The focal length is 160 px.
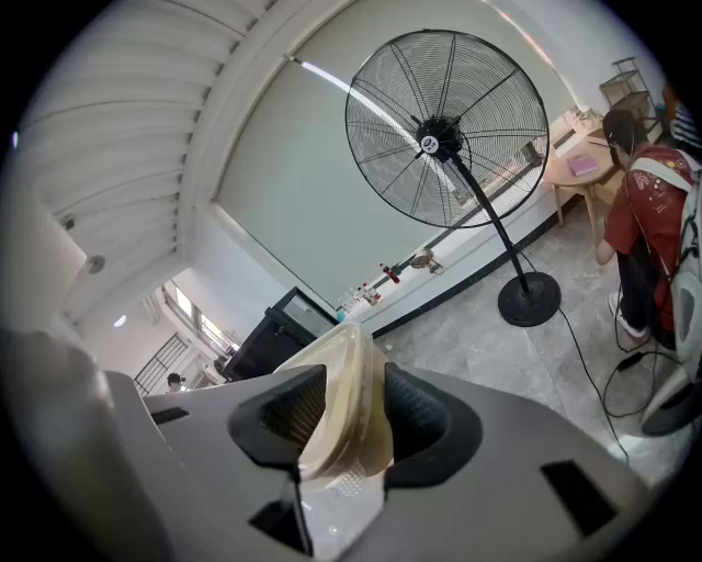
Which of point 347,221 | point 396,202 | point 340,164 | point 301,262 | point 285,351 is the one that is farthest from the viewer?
point 301,262

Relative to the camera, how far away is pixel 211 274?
6.879 ft

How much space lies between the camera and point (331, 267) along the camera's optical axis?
180.1 centimetres

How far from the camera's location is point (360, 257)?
1.663m

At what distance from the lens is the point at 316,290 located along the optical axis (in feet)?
6.646

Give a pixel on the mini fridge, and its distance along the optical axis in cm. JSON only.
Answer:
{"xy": [280, 330], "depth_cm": 82.2}

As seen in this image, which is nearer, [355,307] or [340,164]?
[340,164]

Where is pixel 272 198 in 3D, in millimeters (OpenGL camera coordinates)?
(-840, 877, -1515)

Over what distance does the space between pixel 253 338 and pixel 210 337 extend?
18.810ft

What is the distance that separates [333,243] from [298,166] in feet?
2.649

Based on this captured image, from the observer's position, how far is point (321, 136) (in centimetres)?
112.9

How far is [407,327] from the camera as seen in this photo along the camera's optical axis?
1.595 meters

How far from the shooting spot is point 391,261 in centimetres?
161.3

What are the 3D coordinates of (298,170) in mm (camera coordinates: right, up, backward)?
(-506, 1033, -1324)

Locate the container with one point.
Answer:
[348,427]

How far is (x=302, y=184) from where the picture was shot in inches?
54.86

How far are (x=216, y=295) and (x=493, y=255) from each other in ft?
12.072

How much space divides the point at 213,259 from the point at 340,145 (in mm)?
2146

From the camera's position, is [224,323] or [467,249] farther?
[224,323]
